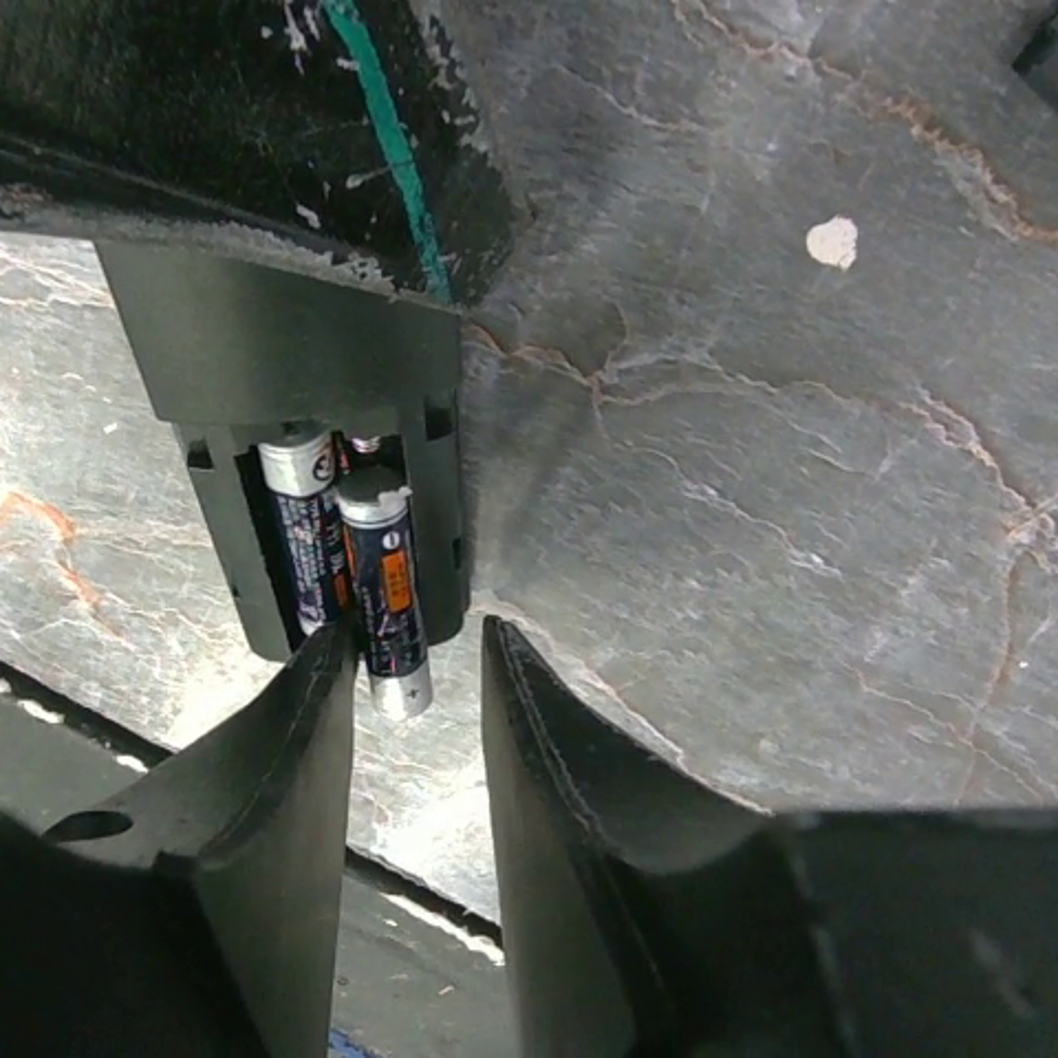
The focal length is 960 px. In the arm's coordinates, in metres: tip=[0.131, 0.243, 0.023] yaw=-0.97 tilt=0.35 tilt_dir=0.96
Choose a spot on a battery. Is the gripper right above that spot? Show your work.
Battery: at (373, 497)
Where the gripper would land: (416, 641)
Gap right in the picture ≈ -0.004 m
Gap up in the picture ≈ 0.029 m
Picture right, in the arm's axes = (cos(yaw), sin(yaw)) = (cos(-0.97), sin(-0.97)) = (0.565, -0.825)
Picture up, in the arm's axes = (-sin(yaw), cos(yaw)) = (0.825, 0.565)
Move = gap right × picture right + gap up × picture up = -0.004 × (0.565, -0.825) + 0.029 × (0.825, 0.565) = (0.022, 0.020) m
Goal = tip + move = (0.131, 0.243) + (0.022, 0.020) = (0.153, 0.263) m
Distance to move = √(0.022² + 0.020²) = 0.030 m
Lined up (within 0.02 m)? 0.030 ≥ 0.02, so no
